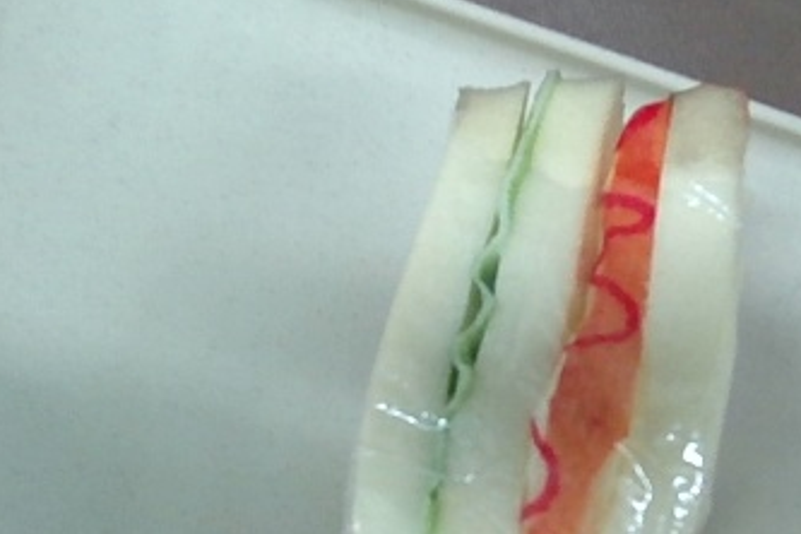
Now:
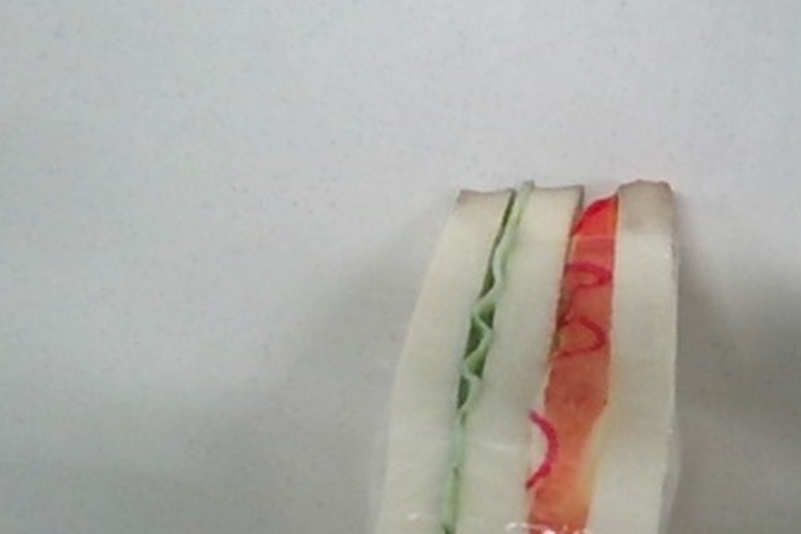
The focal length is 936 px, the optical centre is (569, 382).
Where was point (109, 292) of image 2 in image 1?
[125, 365]
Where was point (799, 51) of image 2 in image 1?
[796, 244]
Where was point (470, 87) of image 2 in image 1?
hidden
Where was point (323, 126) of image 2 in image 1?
[357, 245]
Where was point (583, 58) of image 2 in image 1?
hidden
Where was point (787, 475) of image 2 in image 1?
out of view
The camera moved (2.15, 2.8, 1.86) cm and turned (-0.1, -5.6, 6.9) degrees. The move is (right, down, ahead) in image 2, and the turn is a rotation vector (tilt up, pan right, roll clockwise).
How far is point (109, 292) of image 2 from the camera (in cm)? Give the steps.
Same point in image 1: (125, 365)
Lens distortion: small
With the camera's turn undone = (125, 365) rotated by (0.1, 5.6, -6.9) degrees = (233, 410)
Disparity in x = 233 - 109 = 124 px
Pixels from centre = 233 - 569 = -336 px
Depth = (focal length * move right - pixels from centre * move ahead) / disparity = (936 * 2.15 - (-336) * 1.86) / 124 = (2012.4 - (-624.96)) / 124 = 2637.36 / 124 = 21.3 cm
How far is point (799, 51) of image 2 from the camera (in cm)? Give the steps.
Same point in image 1: (796, 244)
Lens distortion: small
With the camera's turn undone = (796, 244) rotated by (0.1, 5.6, -6.9) degrees = (876, 206)
Disparity in y = 206 - 51 = 155 px
Pixels from centre = 206 - 382 = -176 px
Depth = (focal length * move down - pixels from centre * move ahead) / disparity = (936 * 2.8 - (-176) * 1.86) / 155 = (2620.8 - (-327.36)) / 155 = 2948.16 / 155 = 19.0 cm
